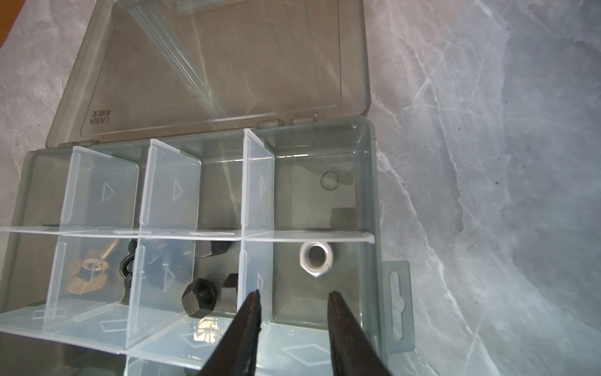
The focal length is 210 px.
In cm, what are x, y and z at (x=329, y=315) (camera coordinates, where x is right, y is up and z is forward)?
(1.6, -5.5, 9.3)

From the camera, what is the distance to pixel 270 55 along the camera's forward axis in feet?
0.662

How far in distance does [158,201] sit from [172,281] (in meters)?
0.059

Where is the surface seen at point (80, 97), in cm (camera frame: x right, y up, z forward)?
(-23.1, 8.6, 22.8)

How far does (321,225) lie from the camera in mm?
166

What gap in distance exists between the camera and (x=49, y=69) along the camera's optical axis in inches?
11.10

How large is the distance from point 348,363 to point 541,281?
0.517ft

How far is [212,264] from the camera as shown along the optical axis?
179 mm

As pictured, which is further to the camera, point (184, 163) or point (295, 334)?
point (184, 163)

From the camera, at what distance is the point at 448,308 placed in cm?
14.1

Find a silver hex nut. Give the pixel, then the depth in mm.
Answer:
(316, 259), 161 mm

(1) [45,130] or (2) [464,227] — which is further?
(1) [45,130]

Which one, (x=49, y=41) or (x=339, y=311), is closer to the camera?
(x=339, y=311)

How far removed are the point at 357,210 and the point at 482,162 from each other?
9.2 cm

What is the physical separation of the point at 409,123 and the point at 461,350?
149 mm

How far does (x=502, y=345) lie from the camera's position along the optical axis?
0.433 ft

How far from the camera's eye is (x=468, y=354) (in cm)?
13.5

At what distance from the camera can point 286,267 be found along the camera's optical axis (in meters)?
0.166
